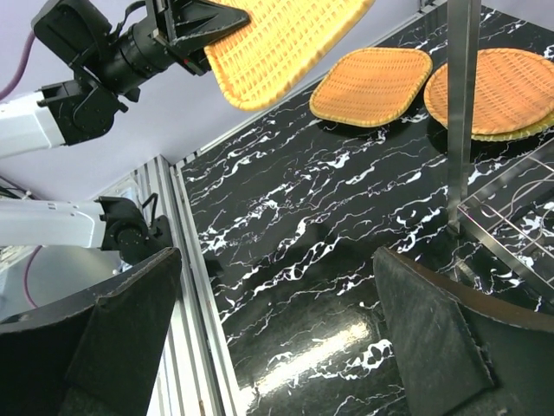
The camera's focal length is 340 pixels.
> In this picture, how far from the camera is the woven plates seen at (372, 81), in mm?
651 mm
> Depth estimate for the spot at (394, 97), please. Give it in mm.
599 mm
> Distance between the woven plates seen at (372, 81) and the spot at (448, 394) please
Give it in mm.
654 mm
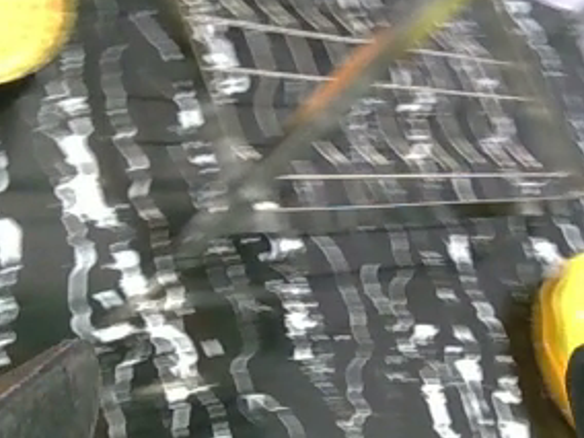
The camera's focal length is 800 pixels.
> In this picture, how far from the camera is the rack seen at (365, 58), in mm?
362 mm
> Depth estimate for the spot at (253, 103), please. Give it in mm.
613 mm
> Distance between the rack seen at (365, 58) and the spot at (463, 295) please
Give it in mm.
332 mm
